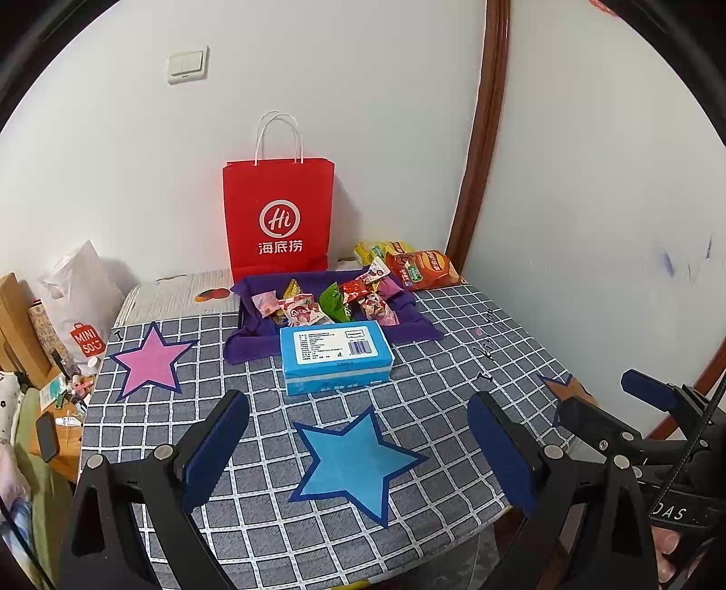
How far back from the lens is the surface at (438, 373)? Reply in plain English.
Looks like 45 cm.
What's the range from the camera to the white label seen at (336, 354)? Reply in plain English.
That's 38 cm.
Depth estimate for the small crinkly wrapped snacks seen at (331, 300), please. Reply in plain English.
Roughly 51 cm.
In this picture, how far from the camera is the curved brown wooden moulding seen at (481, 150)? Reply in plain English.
67 cm from the camera.
